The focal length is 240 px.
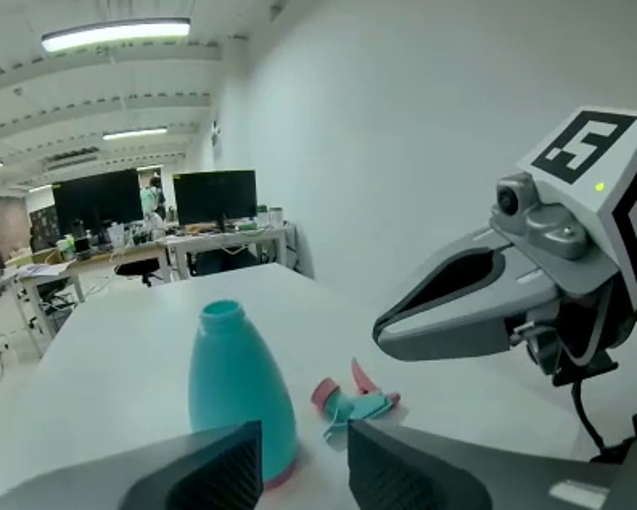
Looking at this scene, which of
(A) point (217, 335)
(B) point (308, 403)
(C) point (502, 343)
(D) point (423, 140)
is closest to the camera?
(C) point (502, 343)

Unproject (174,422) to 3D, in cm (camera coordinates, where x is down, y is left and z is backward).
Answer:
(17.1, 15.3, -19.1)

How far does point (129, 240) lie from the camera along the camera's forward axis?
4.260ft

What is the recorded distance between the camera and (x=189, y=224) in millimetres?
1632

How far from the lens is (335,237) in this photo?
1622 millimetres

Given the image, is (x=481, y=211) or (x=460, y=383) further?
(x=481, y=211)

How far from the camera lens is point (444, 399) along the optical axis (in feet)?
0.751

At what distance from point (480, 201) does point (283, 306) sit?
2.840 ft

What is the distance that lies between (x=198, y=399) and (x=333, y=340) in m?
0.252

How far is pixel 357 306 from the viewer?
1.551 ft

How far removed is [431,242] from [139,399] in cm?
114.9

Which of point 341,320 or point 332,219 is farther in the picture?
point 332,219

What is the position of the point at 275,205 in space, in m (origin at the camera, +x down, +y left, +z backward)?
(-0.461, 0.383, -2.219)

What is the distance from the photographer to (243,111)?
8.316ft

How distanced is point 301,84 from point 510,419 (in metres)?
2.080

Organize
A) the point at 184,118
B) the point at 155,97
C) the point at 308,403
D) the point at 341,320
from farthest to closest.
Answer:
1. the point at 184,118
2. the point at 155,97
3. the point at 341,320
4. the point at 308,403

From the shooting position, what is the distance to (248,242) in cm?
175.7

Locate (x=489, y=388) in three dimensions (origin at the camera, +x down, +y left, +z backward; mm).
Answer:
(155, -217, -237)

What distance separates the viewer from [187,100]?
3.571m

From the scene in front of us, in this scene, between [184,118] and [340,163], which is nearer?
[340,163]

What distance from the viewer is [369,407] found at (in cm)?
19.9

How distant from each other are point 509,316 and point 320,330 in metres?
0.317

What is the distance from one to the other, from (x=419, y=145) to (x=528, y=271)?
1.136 m
